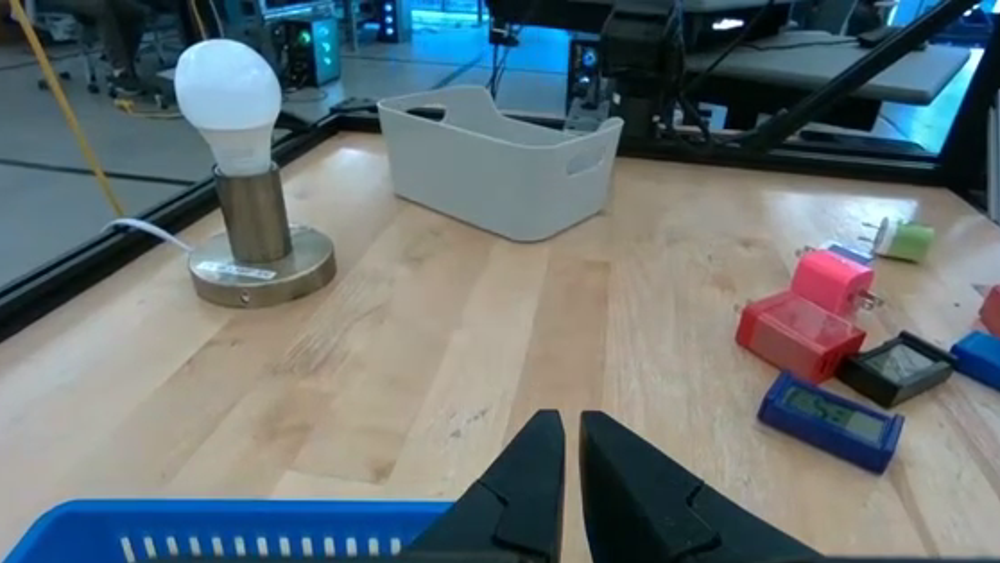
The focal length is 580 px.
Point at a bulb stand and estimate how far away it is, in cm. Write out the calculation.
Pixel: (262, 262)
Edges: (259, 175), (263, 306)
Size in the image = √((263 − 259)² + (306 − 175)²) = 131 px
Real size ≈ 8.5 cm
Depth = focal length × real size ÷ size in the image = 580 × 8.5 ÷ 131 = 37.6 cm
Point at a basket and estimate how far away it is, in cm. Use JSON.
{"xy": [508, 173], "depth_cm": 45.8}
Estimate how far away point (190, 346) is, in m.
0.350
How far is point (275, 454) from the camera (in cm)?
28.3
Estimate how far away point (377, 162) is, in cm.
65.4
